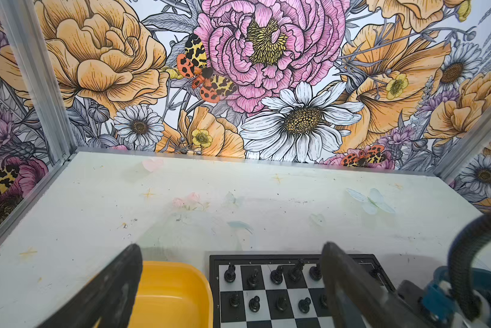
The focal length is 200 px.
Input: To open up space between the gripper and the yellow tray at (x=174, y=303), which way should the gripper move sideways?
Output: Right
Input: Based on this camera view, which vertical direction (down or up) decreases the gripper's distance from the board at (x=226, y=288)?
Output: Down
